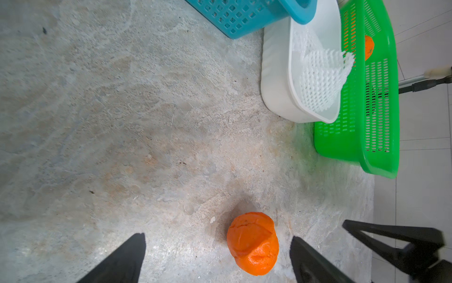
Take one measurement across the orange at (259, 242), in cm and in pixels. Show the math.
True size ≈ 6.0 cm
Opposite edges: (229, 250), (277, 238)
Size in pixels = √((277 - 229)² + (250 - 238)²) = 49 px
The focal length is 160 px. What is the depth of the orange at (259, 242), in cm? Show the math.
Depth = focal length · true size / size in pixels = 160 · 6.0 / 49 = 19.6 cm
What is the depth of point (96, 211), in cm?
14.5
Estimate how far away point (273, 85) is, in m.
0.231
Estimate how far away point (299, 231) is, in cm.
31.2
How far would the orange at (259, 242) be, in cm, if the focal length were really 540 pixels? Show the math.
Depth = focal length · true size / size in pixels = 540 · 6.0 / 49 = 66.1 cm
